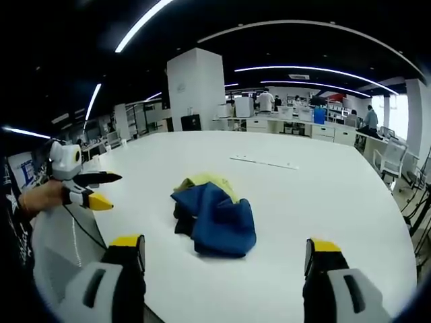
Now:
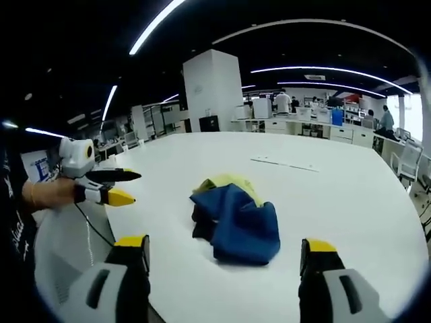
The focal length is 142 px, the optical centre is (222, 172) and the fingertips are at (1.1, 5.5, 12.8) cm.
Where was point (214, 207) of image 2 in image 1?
[193, 204]
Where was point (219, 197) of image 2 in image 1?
[197, 195]
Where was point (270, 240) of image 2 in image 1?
[246, 234]
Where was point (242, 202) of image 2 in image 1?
[219, 199]
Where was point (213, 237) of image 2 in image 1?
[193, 232]
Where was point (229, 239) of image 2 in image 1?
[208, 233]
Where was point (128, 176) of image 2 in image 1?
[110, 178]
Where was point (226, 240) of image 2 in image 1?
[205, 235]
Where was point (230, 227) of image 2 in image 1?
[208, 223]
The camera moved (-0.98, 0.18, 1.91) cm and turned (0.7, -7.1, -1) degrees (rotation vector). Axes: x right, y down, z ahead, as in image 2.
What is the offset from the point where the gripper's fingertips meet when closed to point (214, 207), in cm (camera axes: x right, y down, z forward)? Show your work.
In image 1: (193, 204)
Lens distortion: small
With the camera's turn undone = (193, 204) rotated by (-0.7, 7.1, 1) degrees = (210, 205)
Parallax in x = 210 - 214 = -4 px, too small to triangulate
Depth ≈ 25.8 cm
Right of the camera ≈ -1.4 cm
Down from the camera ≈ 6.5 cm
Offset = (right, down, depth) - fingertips = (-1.4, 6.5, 25.8) - (1.1, 5.5, 12.8) = (-2.5, 1.0, 13.0) cm
Between the fingers? no
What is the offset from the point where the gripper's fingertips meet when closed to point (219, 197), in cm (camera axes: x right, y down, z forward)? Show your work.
In image 1: (197, 195)
Lens distortion: small
With the camera's turn undone = (197, 195) rotated by (-0.7, 7.1, 1) degrees = (214, 196)
Parallax in x = 214 - 219 = -5 px, too small to triangulate
Depth ≈ 26.9 cm
Right of the camera = (x - centre x) × depth / focal length = (219 - 222) × 26.9 / 142 = -0.6 cm
Down from the camera = (y - centre y) × depth / focal length = (197 - 172) × 26.9 / 142 = 4.7 cm
Offset = (right, down, depth) - fingertips = (-0.6, 4.7, 26.9) - (1.1, 5.5, 12.8) = (-1.7, -0.8, 14.1) cm
Between the fingers? no
